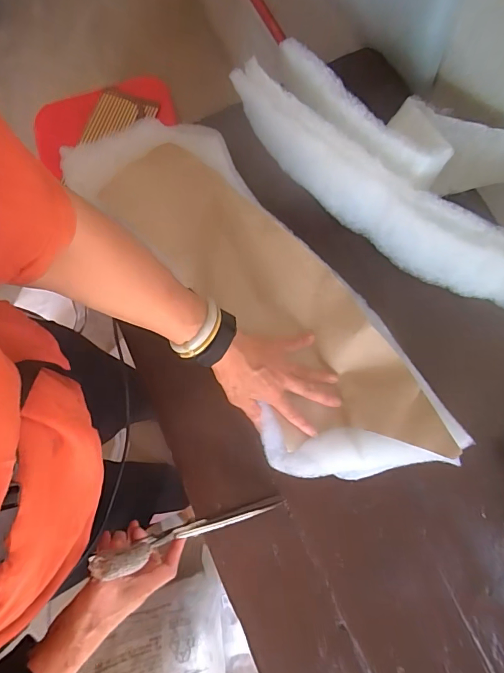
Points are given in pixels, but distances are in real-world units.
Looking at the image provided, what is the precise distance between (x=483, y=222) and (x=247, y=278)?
30.4cm

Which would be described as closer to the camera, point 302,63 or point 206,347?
point 206,347

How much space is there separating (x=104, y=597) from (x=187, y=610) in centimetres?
60.3

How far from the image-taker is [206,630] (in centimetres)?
86.8

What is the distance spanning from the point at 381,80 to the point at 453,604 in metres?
0.765

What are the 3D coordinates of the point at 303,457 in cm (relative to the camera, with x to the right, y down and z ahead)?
(6.4, 15.0, 50.5)

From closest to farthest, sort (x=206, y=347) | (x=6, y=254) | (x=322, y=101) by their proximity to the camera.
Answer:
(x=6, y=254)
(x=206, y=347)
(x=322, y=101)

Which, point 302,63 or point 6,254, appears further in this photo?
point 302,63

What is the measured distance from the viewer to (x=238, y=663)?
1039 millimetres

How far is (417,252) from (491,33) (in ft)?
0.949

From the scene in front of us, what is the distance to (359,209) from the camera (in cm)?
54.5

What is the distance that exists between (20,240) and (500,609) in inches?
23.92

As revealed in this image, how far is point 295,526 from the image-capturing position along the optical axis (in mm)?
511

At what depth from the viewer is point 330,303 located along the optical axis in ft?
1.807

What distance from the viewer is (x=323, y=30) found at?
1.245 meters

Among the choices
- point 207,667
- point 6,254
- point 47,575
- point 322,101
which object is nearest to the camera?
point 6,254

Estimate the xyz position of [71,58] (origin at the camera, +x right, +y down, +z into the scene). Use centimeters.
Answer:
(-72.3, -110.9, 163.2)

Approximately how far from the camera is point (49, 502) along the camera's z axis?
320mm

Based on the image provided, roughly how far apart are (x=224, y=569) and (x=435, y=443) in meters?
0.298

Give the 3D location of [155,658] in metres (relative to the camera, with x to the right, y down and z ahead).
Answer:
(-0.197, 0.654, 0.830)

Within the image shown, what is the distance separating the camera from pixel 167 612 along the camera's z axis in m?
0.903

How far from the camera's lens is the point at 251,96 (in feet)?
1.859

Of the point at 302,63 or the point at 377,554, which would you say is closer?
the point at 377,554
